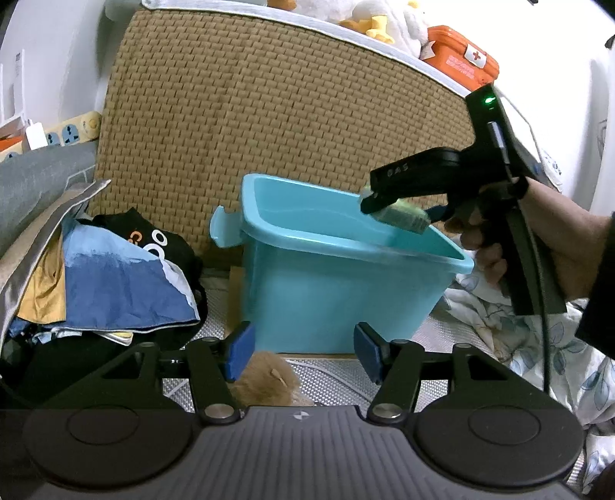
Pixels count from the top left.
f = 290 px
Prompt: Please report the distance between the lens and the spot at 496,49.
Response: 532 millimetres from the camera.

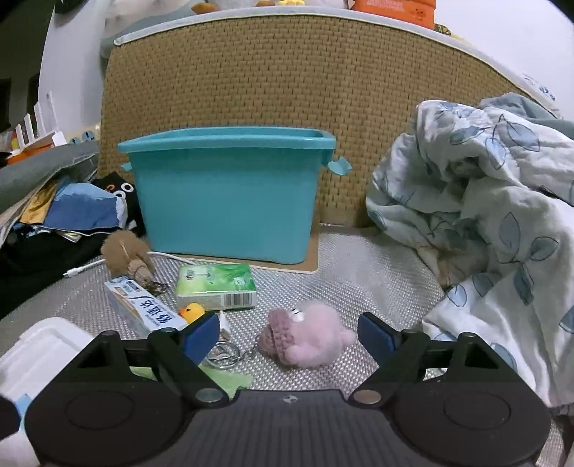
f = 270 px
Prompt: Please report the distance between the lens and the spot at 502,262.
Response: 201 millimetres from the camera.

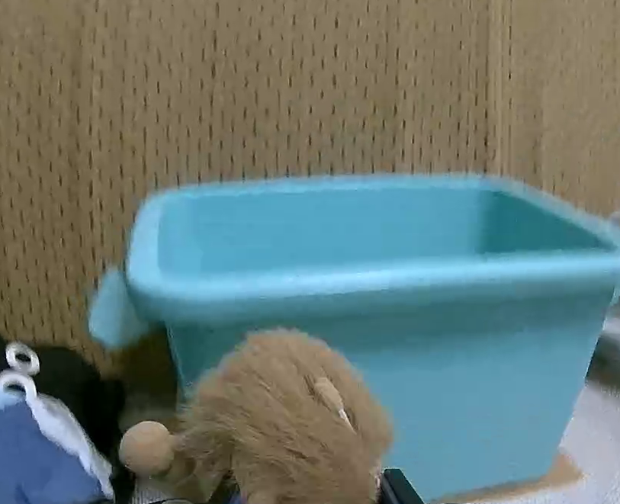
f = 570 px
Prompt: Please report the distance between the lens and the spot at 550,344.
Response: 272 millimetres from the camera.

